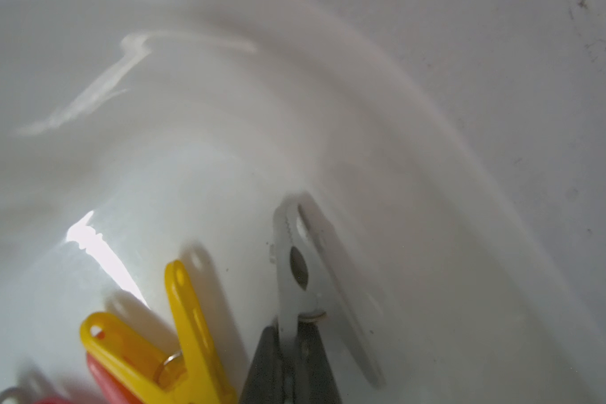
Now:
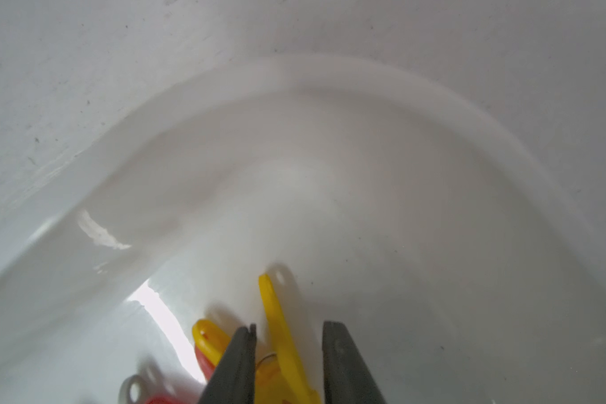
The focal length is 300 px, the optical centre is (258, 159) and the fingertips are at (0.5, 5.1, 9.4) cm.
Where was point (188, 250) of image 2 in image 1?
[72, 237]
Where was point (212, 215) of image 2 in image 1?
[103, 193]
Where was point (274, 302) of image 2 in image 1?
[185, 292]
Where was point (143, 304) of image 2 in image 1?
[18, 302]
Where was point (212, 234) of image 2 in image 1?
[104, 216]
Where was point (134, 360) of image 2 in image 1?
[12, 369]
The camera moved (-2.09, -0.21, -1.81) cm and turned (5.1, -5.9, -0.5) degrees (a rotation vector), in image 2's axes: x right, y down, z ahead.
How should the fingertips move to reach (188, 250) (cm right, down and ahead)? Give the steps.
Match in image 1: (72, 237)
Lens distortion: small
With the camera's turn undone = (72, 237) rotated by (-5.1, 5.9, 0.5) degrees = (107, 259)
Parallax in x = 107 - 188 = -81 px
Pixels from centre = 107 - 258 = -151 px
Depth = (focal length · move right - pixels from centre · move ahead) / parallax = (300 · (-2.09) - (-151) · (-1.81)) / (-81) = (-627 - 273.31) / (-81) = -900.31 / (-81) = 11.1 cm
Right of the camera ≈ -2.6 cm
Down from the camera ≈ 3.2 cm
Offset = (right, down, depth) - fingertips = (-2.6, 3.2, 11.1) - (0.5, 5.1, 9.4) = (-3.1, -1.9, 1.7) cm
Would the fingertips close on that exact spot? no
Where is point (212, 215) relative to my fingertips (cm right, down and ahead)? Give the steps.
Match in image 1: (103, 193)
Lens distortion: small
With the camera's turn undone = (103, 193) rotated by (-5.1, 5.9, 0.5) degrees = (138, 217)
Parallax in x = 138 - 212 = -74 px
Pixels from centre = 138 - 258 = -120 px
Depth = (focal length · move right - pixels from centre · move ahead) / parallax = (300 · (-2.09) - (-120) · (-1.81)) / (-74) = (-627 - 217.2) / (-74) = -844.2 / (-74) = 11.4 cm
Right of the camera = (x - centre x) · depth / focal length = (212 - 258) · 11.4 / 300 = -1.7 cm
Down from the camera = (y - centre y) · depth / focal length = (215 - 159) · 11.4 / 300 = 2.1 cm
Offset = (right, down, depth) - fingertips = (-1.7, 2.1, 11.4) - (0.5, 5.1, 9.4) = (-2.2, -3.0, 2.0) cm
Would the fingertips close on that exact spot? no
